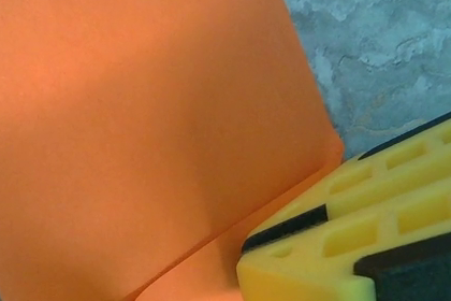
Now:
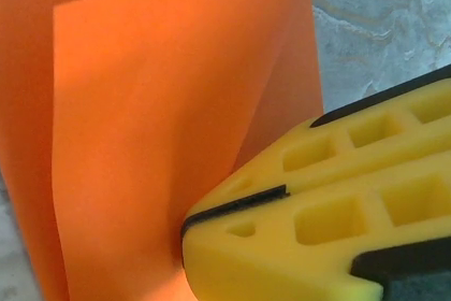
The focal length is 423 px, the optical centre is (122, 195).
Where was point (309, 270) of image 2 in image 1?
moved
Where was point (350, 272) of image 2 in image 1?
on the gripper
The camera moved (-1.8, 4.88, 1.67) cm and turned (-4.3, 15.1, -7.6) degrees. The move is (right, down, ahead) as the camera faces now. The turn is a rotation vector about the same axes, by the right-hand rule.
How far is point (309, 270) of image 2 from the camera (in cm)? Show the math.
In image 1: it moved, so can't triangulate
Depth by eye ≈ 5.7 cm
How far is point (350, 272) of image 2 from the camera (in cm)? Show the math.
In image 1: it moves with the camera, so can't triangulate
Depth by eye ≈ 5.4 cm
